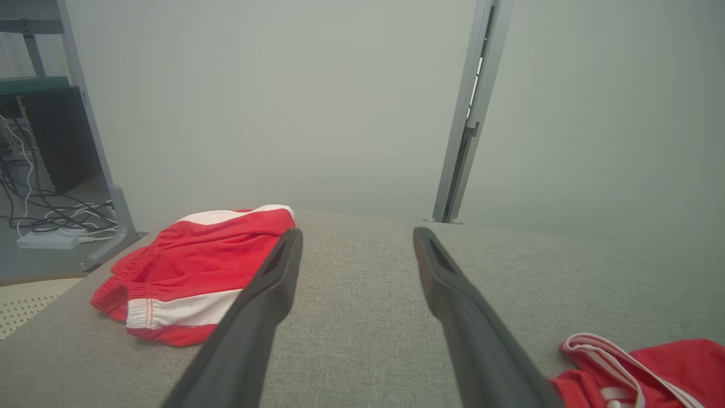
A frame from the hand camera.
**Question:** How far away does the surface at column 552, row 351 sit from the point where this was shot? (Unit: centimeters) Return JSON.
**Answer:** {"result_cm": 23.8}

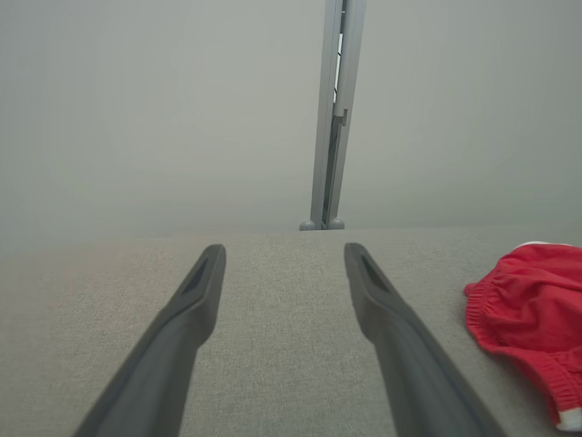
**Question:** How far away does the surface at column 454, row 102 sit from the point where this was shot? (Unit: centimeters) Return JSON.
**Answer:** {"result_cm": 64.2}

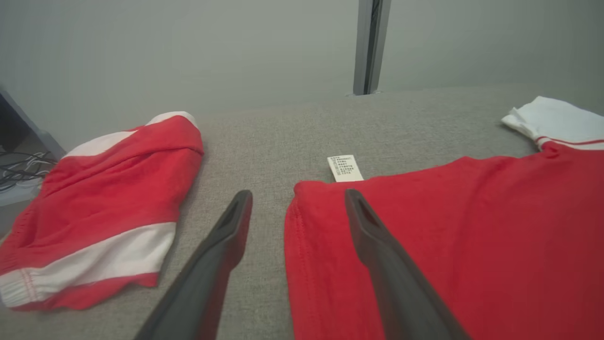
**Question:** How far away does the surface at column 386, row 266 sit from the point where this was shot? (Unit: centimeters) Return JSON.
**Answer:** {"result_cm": 6.9}

